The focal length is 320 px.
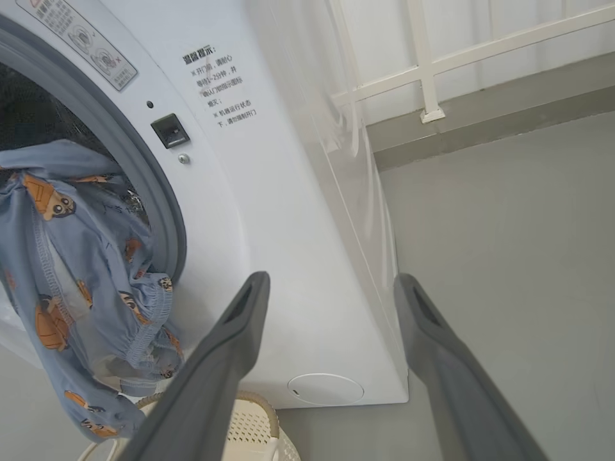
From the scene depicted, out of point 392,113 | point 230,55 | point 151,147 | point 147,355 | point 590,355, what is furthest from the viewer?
point 392,113

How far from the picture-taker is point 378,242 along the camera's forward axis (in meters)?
0.427

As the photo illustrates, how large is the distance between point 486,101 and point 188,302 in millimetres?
995

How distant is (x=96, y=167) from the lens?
12.00 inches

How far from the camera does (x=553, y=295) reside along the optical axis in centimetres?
48.0

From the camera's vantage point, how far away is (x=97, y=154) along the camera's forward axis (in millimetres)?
302

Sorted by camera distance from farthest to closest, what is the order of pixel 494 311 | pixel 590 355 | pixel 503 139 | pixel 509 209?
pixel 503 139
pixel 509 209
pixel 494 311
pixel 590 355

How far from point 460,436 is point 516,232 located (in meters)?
0.671

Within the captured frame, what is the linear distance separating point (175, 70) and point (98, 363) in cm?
29.5

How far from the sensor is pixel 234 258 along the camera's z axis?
12.02 inches

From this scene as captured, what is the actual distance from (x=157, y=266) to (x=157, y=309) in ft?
0.152

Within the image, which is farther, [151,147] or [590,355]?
[590,355]

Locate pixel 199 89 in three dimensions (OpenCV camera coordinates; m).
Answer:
(-0.066, -0.086, 0.193)

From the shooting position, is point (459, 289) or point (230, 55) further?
point (459, 289)

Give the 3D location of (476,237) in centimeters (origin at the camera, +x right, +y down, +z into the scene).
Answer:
(34.9, 1.6, 63.4)

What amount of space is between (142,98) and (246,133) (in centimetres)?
8.2

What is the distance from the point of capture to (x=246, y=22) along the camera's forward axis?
16.9 centimetres

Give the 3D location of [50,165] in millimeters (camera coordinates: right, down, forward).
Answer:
(-235, -60, 292)

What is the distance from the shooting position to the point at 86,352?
1.021 feet

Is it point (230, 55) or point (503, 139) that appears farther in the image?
point (503, 139)

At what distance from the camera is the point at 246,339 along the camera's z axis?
0.081 m

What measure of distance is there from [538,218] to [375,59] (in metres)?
0.607

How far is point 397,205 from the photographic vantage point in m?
0.816
